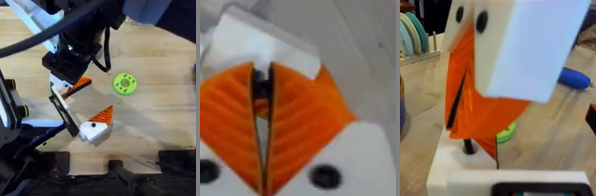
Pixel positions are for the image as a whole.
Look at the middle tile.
| estimated 3D distance, the holder @ <252, 41> to the spot at pixel <203, 180> | 9.6 centimetres |
| estimated 3D distance, the spot at pixel <375, 3> to the spot at pixel <277, 34> | 17.4 centimetres |
| estimated 3D distance, the spot at pixel <334, 25> to the spot at pixel <351, 190> | 25.4 centimetres |
| estimated 3D distance, the spot at pixel <378, 54> to the spot at pixel <386, 42> | 1.3 centimetres |
| range to the holder @ <252, 41> | 21.3 centimetres |
| camera range to the spot at pixel <378, 54> | 38.4 centimetres |
| the spot at pixel <351, 190> distance from viewpoint | 13.9 centimetres |
| the spot at pixel <334, 25> vs the spot at pixel <203, 180> depth delta | 24.5 centimetres |
